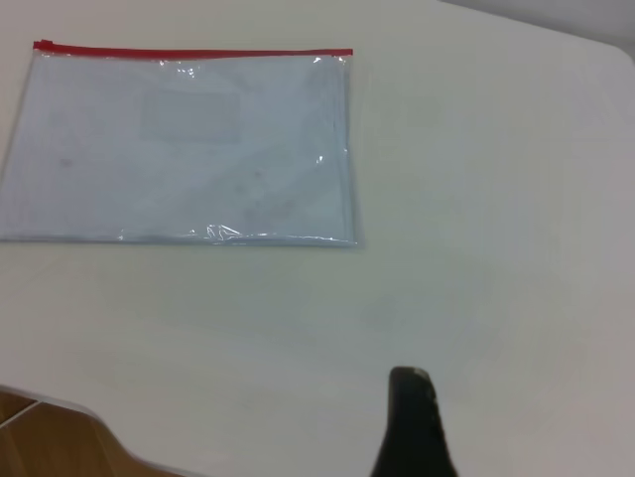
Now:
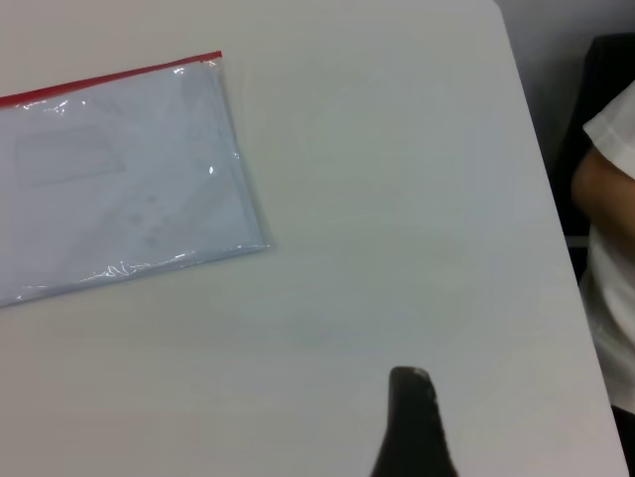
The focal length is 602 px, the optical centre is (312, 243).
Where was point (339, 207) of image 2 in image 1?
[435, 224]
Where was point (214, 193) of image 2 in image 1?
[318, 182]
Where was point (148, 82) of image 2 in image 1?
[279, 65]
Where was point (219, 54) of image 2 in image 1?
[351, 52]
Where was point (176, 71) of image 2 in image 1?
[309, 60]
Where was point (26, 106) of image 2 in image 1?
[163, 63]
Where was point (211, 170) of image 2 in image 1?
[320, 160]
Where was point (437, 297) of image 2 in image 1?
[513, 336]
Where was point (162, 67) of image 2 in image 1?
[297, 53]
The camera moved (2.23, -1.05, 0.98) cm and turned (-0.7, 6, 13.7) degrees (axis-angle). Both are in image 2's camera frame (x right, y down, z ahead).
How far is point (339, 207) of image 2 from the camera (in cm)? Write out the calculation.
Same point in image 1: (435, 224)
Lens distortion: small
Corrected for the turn = (435, 224) rotated by (0.7, -6, -13.7) degrees = (362, 196)
Parallax in x = 362 − 339 = 23 px
Pixels from centre = 362 − 312 = 50 px
Depth = (focal length × move right − pixels from centre × move ahead) / parallax = (602 × 2.23 − 50 × 0.98) / 23 = (1342.46 − 49) / 23 = 1293.46 / 23 = 56.2 cm
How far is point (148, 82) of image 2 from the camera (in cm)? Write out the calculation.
Same point in image 1: (279, 65)
Lens distortion: small
Corrected for the turn = (279, 65) rotated by (0.7, -6, -13.7) degrees = (172, 75)
Parallax in x = 172 − 148 = 24 px
Pixels from centre = 172 − 312 = -140 px
Depth = (focal length × move right − pixels from centre × move ahead) / parallax = (602 × 2.23 − (-140) × 0.98) / 24 = (1342.46 − (-137.2)) / 24 = 1479.66 / 24 = 61.7 cm
